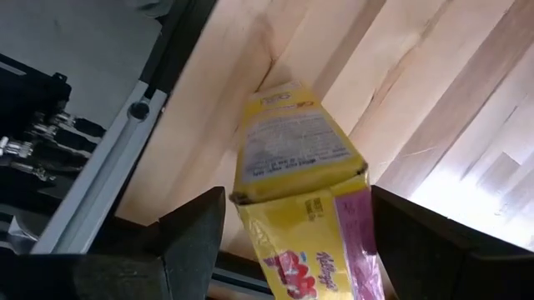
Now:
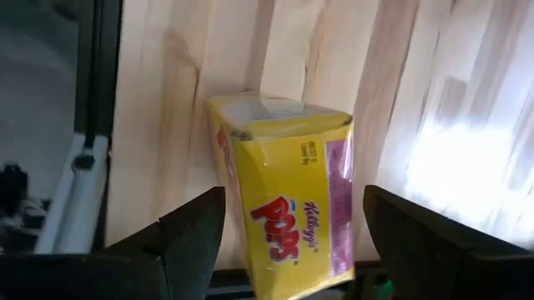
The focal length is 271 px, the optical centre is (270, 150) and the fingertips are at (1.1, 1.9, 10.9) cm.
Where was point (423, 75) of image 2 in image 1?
[480, 142]
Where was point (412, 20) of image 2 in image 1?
[496, 84]
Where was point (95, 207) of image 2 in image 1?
[136, 156]
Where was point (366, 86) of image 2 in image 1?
[422, 133]
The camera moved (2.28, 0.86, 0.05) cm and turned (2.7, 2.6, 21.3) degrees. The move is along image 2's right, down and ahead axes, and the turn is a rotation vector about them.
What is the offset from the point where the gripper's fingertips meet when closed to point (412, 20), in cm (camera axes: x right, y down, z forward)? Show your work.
Match in image 1: (496, 84)
Lens distortion: small
With the camera's turn undone = (496, 84) rotated by (-2.7, -2.6, -21.3) degrees = (438, 28)
Shift in x = 438 - 412 = 26 px
Pixels from centre = 438 - 270 = 168 px
Depth = (focal length * move right - pixels from centre * move ahead) / shift = (271 * 2.28 - 168 * 0.05) / 26 = (617.88 - 8.4) / 26 = 609.48 / 26 = 23.4 cm
Right of the camera ≈ 12.3 cm
Down from the camera ≈ -11.4 cm
Offset = (right, down, depth) - fingertips = (12.3, -11.4, 23.4) - (1.1, 1.9, 10.9) = (11.2, -13.3, 12.5) cm
Between the fingers? no
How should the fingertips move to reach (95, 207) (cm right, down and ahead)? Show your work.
Match in image 1: (136, 156)
Lens distortion: small
With the camera's turn undone = (136, 156) rotated by (-2.7, -2.6, -21.3) degrees = (134, 221)
Shift in x = 134 - 95 = 39 px
Pixels from centre = 134 - 270 = -136 px
Depth = (focal length * move right - pixels from centre * move ahead) / shift = (271 * 2.28 - (-136) * 0.05) / 39 = (617.88 - (-6.8)) / 39 = 624.68 / 39 = 16.0 cm
Right of the camera ≈ -10.5 cm
Down from the camera ≈ 3.4 cm
Offset = (right, down, depth) - fingertips = (-10.5, 3.4, 16.0) - (1.1, 1.9, 10.9) = (-11.6, 1.5, 5.1) cm
Between the fingers? no
